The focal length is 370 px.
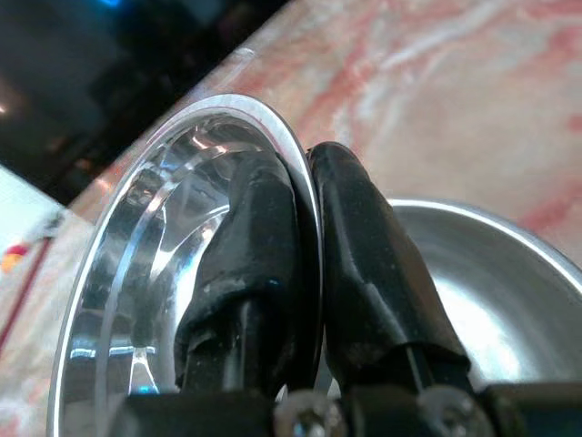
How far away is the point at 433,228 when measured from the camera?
6.53 inches

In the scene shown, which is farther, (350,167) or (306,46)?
(306,46)

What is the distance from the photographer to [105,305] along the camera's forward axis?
179 mm

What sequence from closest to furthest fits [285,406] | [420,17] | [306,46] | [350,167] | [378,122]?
[285,406] → [350,167] → [378,122] → [420,17] → [306,46]

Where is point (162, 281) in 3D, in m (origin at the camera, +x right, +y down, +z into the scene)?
(-0.061, 0.034, 0.178)

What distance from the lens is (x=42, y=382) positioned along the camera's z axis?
0.336 metres

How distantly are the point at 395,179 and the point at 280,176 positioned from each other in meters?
0.169

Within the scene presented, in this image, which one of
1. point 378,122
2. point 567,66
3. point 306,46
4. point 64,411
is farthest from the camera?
point 306,46

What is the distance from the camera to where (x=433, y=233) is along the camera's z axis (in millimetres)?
167

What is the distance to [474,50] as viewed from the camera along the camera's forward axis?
27.0cm

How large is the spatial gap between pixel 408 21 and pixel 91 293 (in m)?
0.376

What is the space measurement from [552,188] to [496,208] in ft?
0.082

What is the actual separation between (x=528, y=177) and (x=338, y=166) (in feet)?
0.470

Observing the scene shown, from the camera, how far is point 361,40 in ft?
1.369

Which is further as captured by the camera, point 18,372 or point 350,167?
point 18,372

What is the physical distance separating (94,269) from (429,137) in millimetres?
210

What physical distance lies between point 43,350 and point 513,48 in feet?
1.654

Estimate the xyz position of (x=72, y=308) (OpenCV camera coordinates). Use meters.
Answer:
(-0.104, 0.046, 0.175)

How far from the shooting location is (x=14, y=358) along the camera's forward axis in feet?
1.389

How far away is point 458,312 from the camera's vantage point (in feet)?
0.498

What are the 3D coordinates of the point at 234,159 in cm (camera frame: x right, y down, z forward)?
(-2.1, -2.1, 14.3)

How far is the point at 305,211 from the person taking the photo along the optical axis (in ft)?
0.247

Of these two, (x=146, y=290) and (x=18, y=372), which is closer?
(x=146, y=290)
